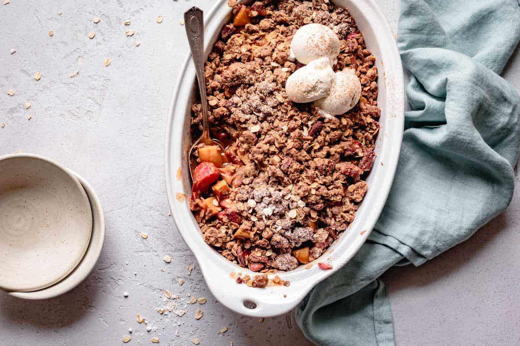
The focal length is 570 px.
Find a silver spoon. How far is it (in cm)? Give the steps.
Location: (198, 61)
Opposite edges: (191, 179), (193, 6)
Span in pixels = √((193 − 191)² + (179 − 6)²) = 173 px
Real span ≈ 17.8 cm
Distance = focal length × real span / span in pixels = 570 × 17.8 / 173 = 58.6 cm
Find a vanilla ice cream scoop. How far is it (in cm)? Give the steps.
Location: (315, 43)
Opposite edges: (290, 43), (339, 43)
Span in pixels = 339 − 290 = 49 px
Real span ≈ 4.9 cm
Distance = focal length × real span / span in pixels = 570 × 4.9 / 49 = 57.0 cm
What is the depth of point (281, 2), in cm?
62.9
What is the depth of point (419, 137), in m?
0.642
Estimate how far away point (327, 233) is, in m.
0.606
